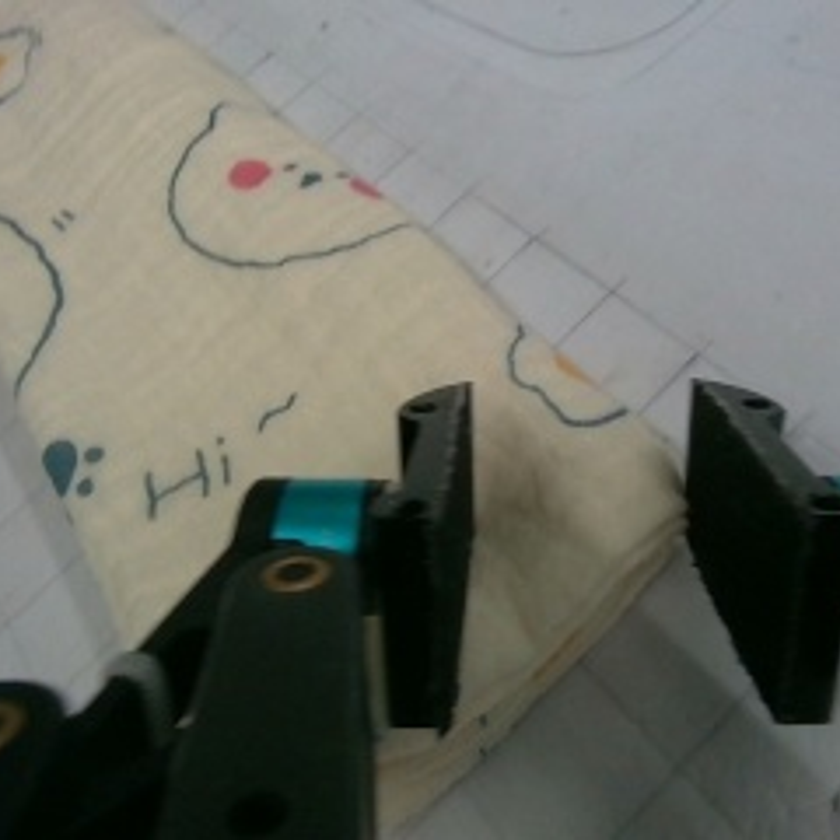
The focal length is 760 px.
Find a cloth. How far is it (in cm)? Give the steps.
Position in the image: (218, 306)
Endpoints: (49, 470), (325, 157)
Span in the image = √((325 - 49)² + (470 - 157)²) = 417 px
Physical span ≈ 7.1 cm
Depth = focal length · physical span / span in the image = 760 · 7.1 / 417 = 12.9 cm
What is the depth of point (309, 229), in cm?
12.6
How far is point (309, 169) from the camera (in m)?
0.137
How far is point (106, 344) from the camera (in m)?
0.128
